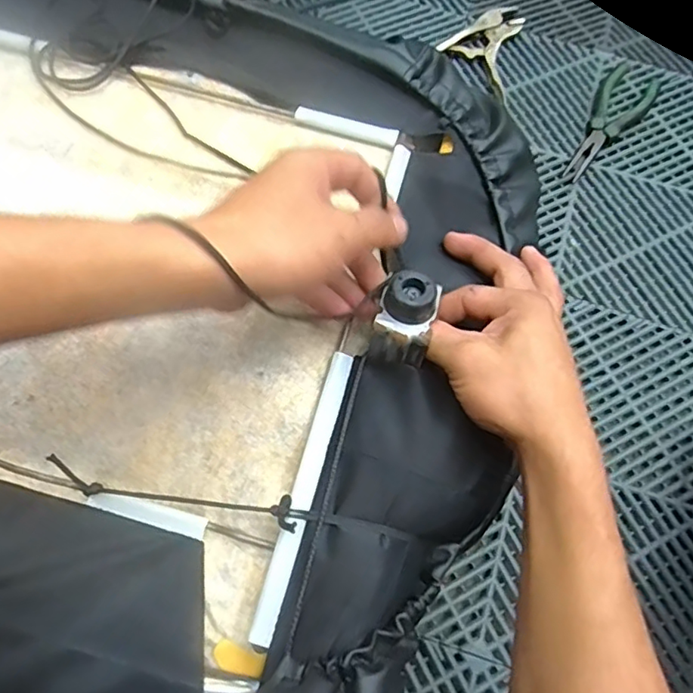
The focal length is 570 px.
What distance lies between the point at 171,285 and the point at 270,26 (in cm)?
28.9

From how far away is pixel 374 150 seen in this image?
416 millimetres

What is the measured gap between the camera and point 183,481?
14.73 inches

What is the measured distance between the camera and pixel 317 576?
0.316m

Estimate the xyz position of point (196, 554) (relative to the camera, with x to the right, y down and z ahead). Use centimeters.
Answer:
(-9.2, 12.8, 35.1)

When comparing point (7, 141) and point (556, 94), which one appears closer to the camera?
point (7, 141)

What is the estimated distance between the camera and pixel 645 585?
56.0 cm

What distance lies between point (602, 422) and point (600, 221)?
0.253 m

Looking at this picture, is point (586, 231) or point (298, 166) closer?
point (298, 166)

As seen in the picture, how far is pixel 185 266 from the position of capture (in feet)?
0.828

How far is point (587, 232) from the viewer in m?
0.697

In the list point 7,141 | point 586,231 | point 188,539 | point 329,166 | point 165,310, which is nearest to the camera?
point 165,310

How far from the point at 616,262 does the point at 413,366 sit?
1.474 ft

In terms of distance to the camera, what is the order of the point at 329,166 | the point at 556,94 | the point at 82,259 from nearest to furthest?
the point at 82,259 < the point at 329,166 < the point at 556,94

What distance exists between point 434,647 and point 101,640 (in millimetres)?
331

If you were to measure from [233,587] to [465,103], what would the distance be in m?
0.370

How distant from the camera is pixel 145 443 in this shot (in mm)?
371

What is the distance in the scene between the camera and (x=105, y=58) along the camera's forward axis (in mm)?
419

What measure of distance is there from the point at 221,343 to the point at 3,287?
149 mm

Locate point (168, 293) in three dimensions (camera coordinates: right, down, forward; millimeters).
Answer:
(-81, -24, 259)

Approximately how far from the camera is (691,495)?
1.942ft

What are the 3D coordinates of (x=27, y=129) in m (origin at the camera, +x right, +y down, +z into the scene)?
(-0.225, -0.153, 0.402)

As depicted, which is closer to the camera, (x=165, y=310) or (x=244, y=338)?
(x=165, y=310)
